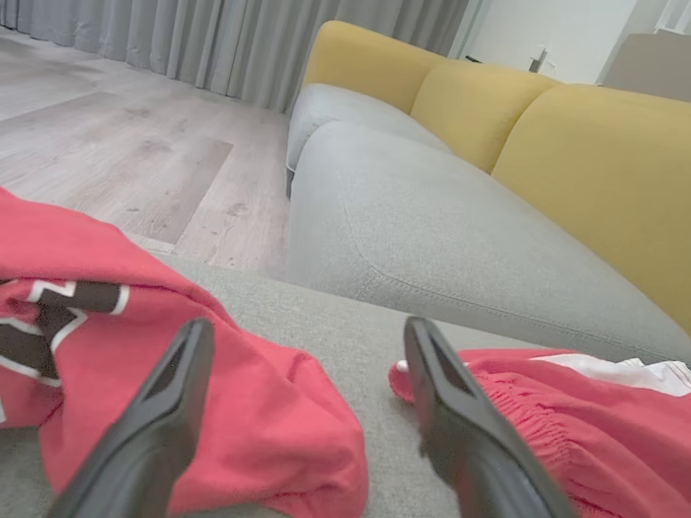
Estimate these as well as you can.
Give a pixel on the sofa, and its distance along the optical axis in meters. [661, 185], 0.95 meters
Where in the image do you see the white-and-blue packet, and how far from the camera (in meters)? I can't see the white-and-blue packet here.
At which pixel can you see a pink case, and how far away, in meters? There isn't a pink case in this view.
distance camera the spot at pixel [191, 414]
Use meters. The spot at pixel [191, 414] appears at a camera distance of 0.08 meters.
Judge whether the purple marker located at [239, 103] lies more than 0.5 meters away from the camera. I don't see a purple marker.
